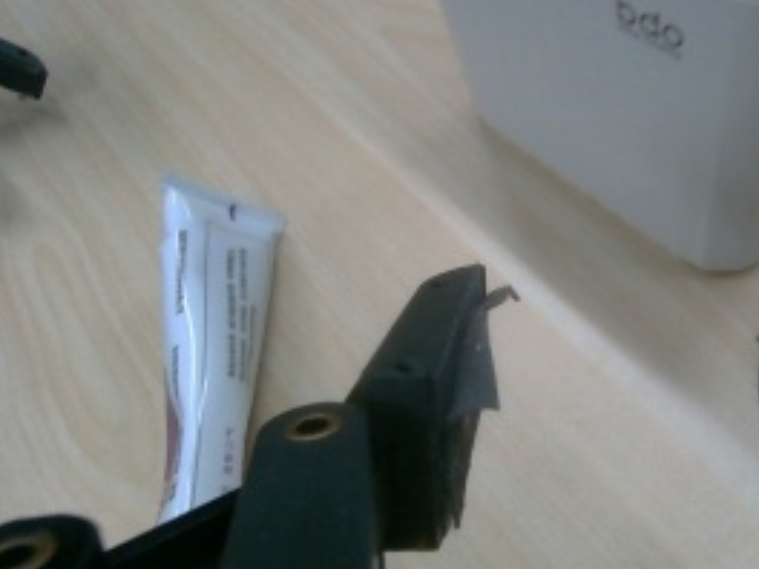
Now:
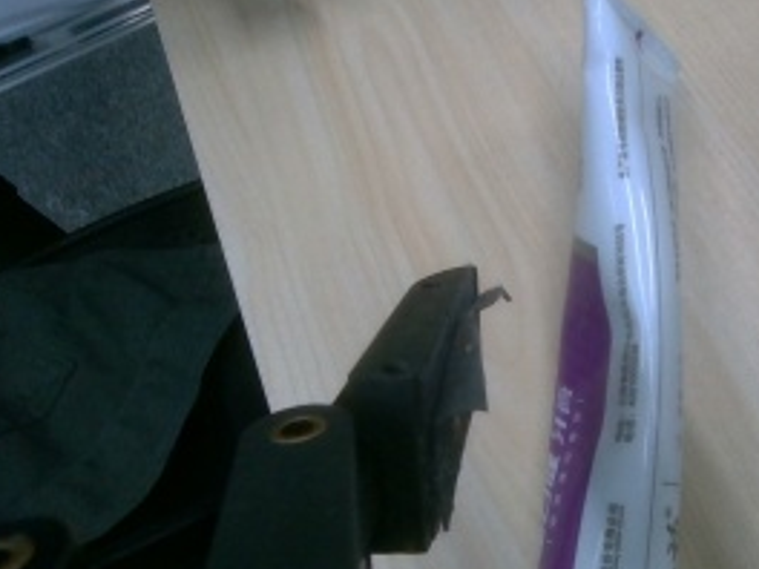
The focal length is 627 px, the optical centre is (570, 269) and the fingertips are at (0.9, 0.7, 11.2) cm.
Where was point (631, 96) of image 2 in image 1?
[193, 254]
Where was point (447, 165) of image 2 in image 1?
[101, 338]
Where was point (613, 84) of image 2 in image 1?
[178, 249]
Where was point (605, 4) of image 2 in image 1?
[178, 195]
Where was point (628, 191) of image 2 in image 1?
[187, 322]
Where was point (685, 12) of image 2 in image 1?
[292, 182]
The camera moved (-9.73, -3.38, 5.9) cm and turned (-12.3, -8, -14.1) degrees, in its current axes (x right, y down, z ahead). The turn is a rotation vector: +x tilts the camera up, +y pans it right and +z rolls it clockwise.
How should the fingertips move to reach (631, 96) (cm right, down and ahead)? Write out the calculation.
Match in image 1: (193, 254)
Lens distortion: small
With the camera's turn undone = (193, 254) rotated by (12.3, 8, 14.1) degrees = (321, 44)
Parallax in x = 321 − 631 = -310 px
Pixels from centre = 321 − 570 = -249 px
Depth = (focal length × move right − pixels from centre × move ahead) / parallax = (627 × (-9.73) − (-249) × 5.9) / (-310) = (-6100.71 − (-1469.1)) / (-310) = -4631.61 / (-310) = 14.9 cm
Right of the camera = (x − centre x) × depth / focal length = (631 − 570) × 14.9 / 627 = 1.4 cm
Down from the camera = (y − centre y) × depth / focal length = (96 − 269) × 14.9 / 627 = -4.1 cm
Offset = (right, down, depth) − fingertips = (1.4, -4.1, 14.9) − (0.9, 0.7, 11.2) = (0.5, -4.8, 3.7) cm
If I closed now, would that point be between the fingertips? no
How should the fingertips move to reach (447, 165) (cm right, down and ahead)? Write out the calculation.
Match in image 1: (101, 338)
Lens distortion: small
With the camera's turn undone = (101, 338) rotated by (12.3, 8, 14.1) degrees = (232, 106)
Parallax in x = 232 − 447 = -215 px
Pixels from centre = 232 − 570 = -338 px
Depth = (focal length × move right − pixels from centre × move ahead) / parallax = (627 × (-9.73) − (-338) × 5.9) / (-215) = (-6100.71 − (-1994.2)) / (-215) = -4106.51 / (-215) = 19.1 cm
Right of the camera = (x − centre x) × depth / focal length = (447 − 570) × 19.1 / 627 = -3.7 cm
Down from the camera = (y − centre y) × depth / focal length = (165 − 269) × 19.1 / 627 = -3.2 cm
Offset = (right, down, depth) − fingertips = (-3.7, -3.2, 19.1) − (0.9, 0.7, 11.2) = (-4.6, -3.9, 7.9) cm
If I closed now, would that point be between the fingertips? no
